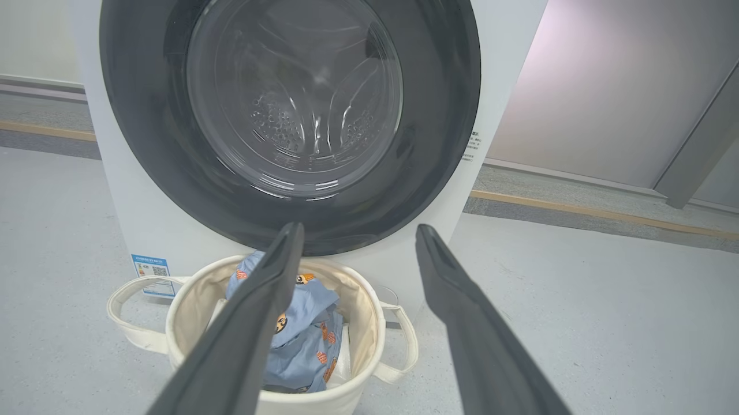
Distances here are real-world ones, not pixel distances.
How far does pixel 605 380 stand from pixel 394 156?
0.784 meters

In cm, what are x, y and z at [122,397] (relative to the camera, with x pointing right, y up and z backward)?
(-43.1, -34.5, -47.3)

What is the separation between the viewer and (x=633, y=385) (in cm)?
67.2

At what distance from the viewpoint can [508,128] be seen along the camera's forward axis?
1.427 meters

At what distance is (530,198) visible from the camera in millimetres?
1281

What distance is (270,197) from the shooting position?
47.3 centimetres

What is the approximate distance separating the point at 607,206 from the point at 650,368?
0.889m

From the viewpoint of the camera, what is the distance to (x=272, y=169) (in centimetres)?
49.9

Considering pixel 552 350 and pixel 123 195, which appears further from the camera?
pixel 552 350

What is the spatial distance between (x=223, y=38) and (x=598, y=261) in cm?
141.4

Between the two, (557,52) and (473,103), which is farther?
(557,52)

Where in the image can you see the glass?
(294, 98)

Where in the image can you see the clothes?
(312,334)

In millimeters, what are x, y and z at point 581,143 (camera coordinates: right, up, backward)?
(1134, 305, -1496)

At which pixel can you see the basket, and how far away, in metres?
(185, 312), 0.428 metres

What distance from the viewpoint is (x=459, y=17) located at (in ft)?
1.078

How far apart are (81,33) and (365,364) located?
1.928 feet

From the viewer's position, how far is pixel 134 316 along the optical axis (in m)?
0.614

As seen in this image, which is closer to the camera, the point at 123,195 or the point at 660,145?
the point at 123,195

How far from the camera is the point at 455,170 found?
0.432m
